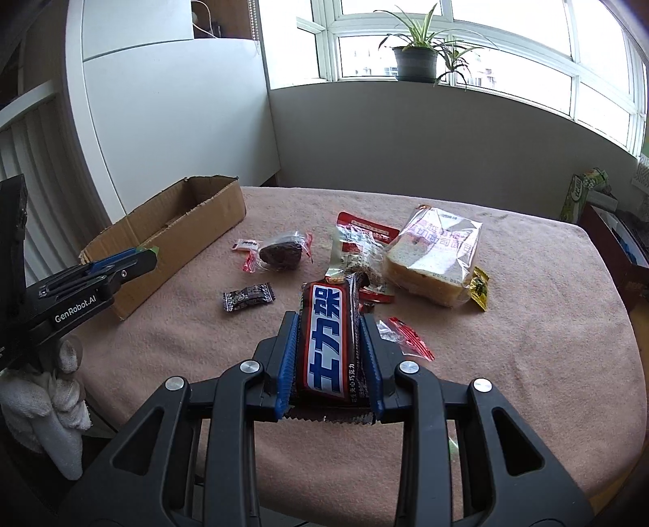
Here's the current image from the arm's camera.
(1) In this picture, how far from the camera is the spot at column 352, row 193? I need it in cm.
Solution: ~40.2cm
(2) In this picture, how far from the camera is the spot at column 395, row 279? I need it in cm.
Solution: ~22.5cm
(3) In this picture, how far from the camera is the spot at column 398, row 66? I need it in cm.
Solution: ~58.4cm
